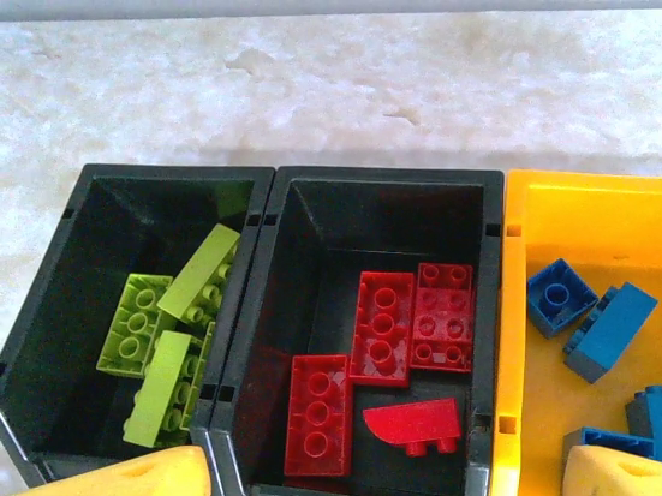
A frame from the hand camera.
If both sat the same distance from one lamp, which of the blue lego at (622, 310) or the black bin at (338, 223) would cast the smaller shadow? -> the blue lego
In a largest-first ranking, would it be wrong to place the blue lego at (622, 310) ahead of the black bin at (338, 223)? -> yes
